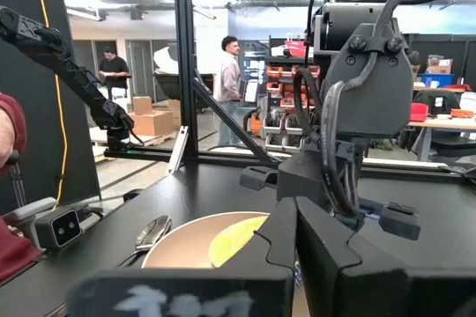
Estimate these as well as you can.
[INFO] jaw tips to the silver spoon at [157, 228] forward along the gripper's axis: 10.7 in
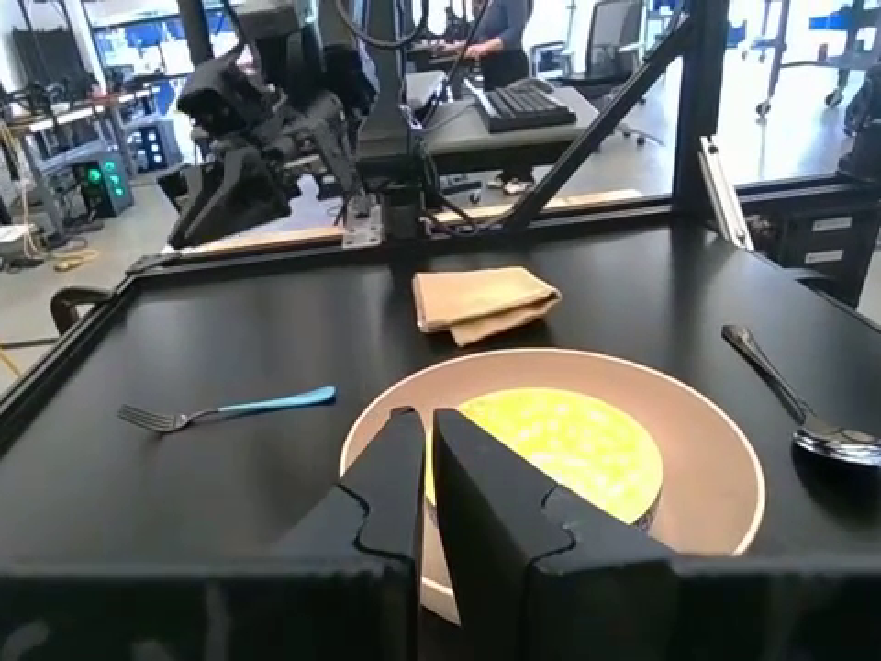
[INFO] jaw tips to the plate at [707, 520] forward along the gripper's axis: 5.6 in
